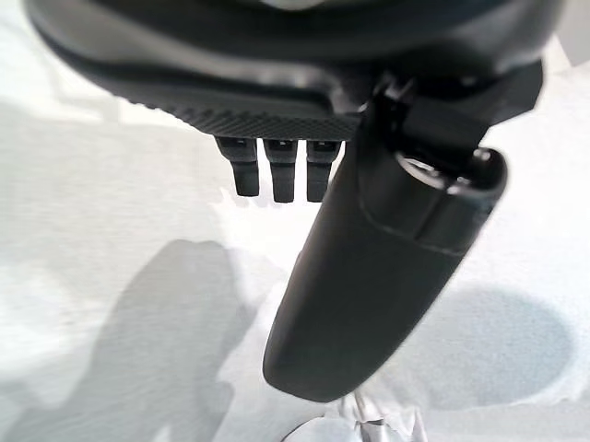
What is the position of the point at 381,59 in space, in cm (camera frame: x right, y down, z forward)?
(1.2, -2.9, 4.7)

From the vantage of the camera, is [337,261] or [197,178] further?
[197,178]

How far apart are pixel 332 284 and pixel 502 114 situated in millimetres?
51

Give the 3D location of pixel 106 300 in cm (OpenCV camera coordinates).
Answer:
(-13.7, 4.7, 19.0)

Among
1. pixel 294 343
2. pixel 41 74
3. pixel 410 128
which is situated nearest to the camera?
pixel 410 128

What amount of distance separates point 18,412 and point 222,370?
0.409 ft

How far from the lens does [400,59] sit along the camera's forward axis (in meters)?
0.047

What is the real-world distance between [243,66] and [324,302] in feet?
0.188

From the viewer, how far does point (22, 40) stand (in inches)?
7.05

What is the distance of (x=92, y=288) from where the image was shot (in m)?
0.188

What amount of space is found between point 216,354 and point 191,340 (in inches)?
0.88

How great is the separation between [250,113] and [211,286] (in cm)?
18.3

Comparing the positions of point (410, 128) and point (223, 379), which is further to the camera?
point (223, 379)

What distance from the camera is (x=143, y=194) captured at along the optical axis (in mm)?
202

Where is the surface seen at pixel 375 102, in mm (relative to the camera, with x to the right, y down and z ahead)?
(13, -25, 54)

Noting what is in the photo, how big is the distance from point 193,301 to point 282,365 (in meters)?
0.138

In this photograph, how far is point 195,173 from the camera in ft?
0.719

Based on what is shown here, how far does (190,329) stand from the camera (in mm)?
211

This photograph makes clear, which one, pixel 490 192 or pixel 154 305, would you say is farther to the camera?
pixel 154 305

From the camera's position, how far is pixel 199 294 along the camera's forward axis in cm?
21.4

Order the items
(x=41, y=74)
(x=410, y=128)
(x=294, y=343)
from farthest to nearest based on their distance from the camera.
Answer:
(x=41, y=74) > (x=294, y=343) > (x=410, y=128)

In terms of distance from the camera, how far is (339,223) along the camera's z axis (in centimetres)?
6.4

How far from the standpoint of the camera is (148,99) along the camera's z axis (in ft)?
0.184
